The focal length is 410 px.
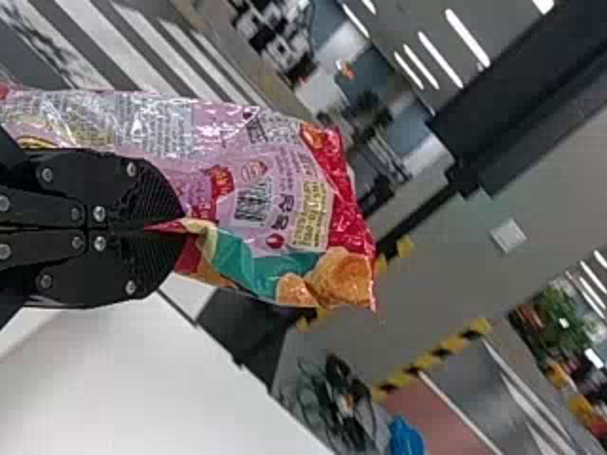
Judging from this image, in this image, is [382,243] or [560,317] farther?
[560,317]

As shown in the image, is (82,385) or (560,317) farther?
(560,317)

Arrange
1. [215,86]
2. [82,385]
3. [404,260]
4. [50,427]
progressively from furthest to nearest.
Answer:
[215,86] > [404,260] > [82,385] > [50,427]

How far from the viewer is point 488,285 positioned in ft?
6.897

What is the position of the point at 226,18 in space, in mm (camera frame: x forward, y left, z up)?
(6126, 1144, 3134)

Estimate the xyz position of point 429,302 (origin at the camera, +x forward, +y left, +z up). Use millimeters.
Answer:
(2179, -671, -398)

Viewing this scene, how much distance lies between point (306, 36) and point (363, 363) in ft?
28.629

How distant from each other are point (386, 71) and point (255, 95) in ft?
31.946

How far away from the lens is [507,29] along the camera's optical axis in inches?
169.95

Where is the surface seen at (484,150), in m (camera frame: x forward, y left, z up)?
(1.238, -0.550, 0.234)

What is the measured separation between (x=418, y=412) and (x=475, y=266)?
1228 mm

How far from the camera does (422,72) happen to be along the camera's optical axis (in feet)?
34.522

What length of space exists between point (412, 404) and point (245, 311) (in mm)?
1460

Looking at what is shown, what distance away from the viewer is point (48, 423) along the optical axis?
0.348 metres

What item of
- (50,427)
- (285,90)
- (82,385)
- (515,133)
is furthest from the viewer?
(285,90)

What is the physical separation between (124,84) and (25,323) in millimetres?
2770

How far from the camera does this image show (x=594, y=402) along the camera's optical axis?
8586 mm

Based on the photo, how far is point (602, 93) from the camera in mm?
1179

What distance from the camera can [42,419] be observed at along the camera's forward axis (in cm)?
34.7

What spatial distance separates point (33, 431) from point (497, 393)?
18.351 ft

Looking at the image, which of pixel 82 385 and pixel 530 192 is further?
pixel 530 192

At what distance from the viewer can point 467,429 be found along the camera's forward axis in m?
3.270

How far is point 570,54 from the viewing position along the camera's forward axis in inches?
45.33
